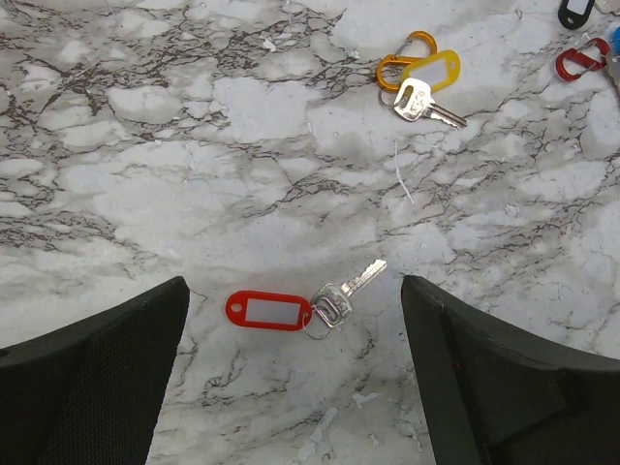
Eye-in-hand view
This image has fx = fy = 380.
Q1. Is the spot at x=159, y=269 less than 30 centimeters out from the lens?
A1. Yes.

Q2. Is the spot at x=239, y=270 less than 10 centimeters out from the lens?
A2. No.

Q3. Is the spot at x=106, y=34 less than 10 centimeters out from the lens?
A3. No.

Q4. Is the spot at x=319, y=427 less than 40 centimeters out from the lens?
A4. Yes.

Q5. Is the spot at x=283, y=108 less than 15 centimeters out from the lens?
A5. No.

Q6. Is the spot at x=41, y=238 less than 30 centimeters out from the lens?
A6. Yes.

